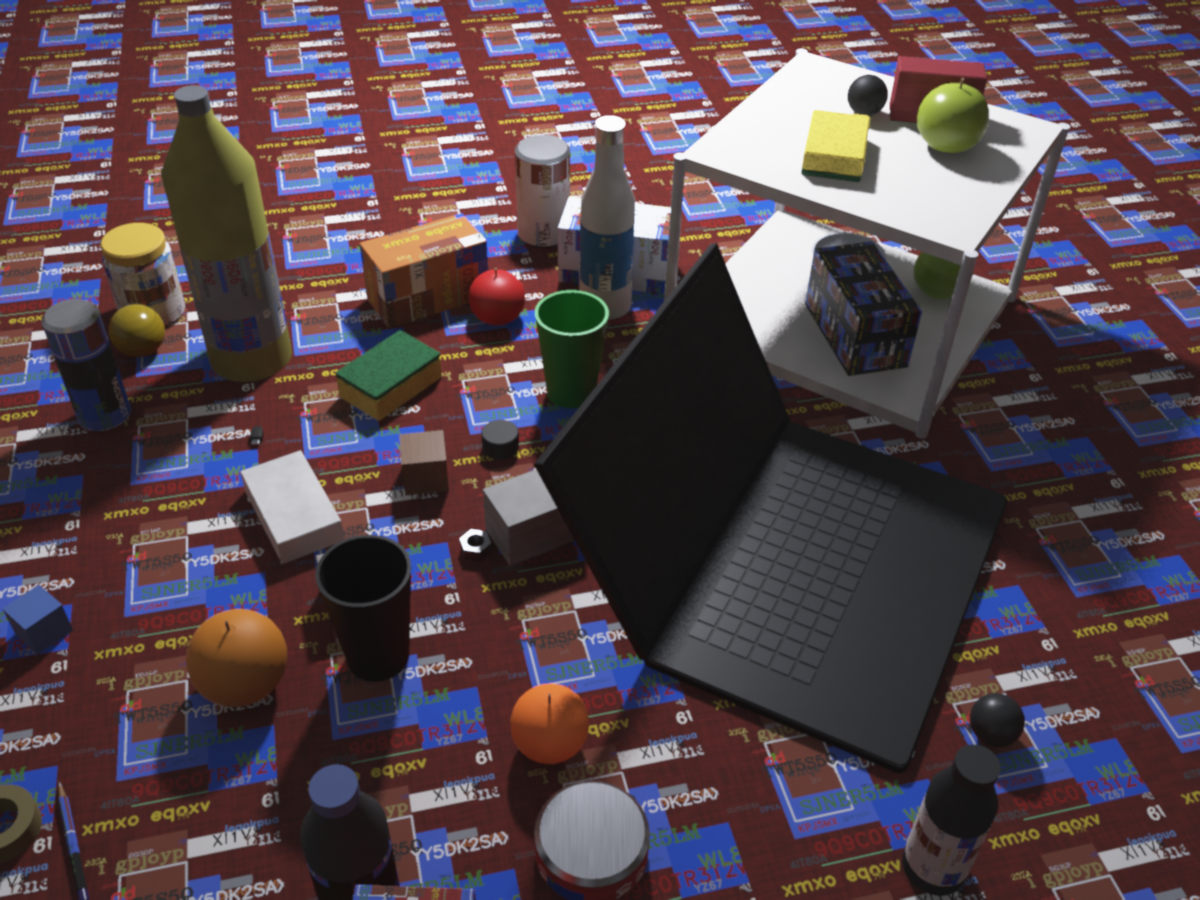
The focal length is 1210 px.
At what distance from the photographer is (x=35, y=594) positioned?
104.1cm

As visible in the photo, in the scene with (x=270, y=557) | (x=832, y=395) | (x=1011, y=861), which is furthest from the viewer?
(x=832, y=395)

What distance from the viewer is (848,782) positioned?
96.4cm

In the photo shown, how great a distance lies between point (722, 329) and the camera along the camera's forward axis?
115.8cm

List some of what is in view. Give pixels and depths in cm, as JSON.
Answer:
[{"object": "cylinder", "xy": [500, 439], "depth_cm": 121.1}, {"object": "ball", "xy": [867, 95], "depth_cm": 125.7}]

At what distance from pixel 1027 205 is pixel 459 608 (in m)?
0.967

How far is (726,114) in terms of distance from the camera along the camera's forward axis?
1748 millimetres

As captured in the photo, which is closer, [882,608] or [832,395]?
[882,608]

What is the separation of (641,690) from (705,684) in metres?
0.054

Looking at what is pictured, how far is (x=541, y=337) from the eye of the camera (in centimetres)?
122.4

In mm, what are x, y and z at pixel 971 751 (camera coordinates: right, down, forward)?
(252, 205, 824)

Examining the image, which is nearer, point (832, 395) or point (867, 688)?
point (867, 688)

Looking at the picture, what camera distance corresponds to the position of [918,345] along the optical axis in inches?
52.96

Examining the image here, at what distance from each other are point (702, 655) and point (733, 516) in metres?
0.168

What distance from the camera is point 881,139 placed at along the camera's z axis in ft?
4.113

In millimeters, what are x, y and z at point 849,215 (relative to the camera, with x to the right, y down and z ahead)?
(237, -223, 1154)

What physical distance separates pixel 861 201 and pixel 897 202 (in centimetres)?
3.5

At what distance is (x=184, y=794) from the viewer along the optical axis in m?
0.945
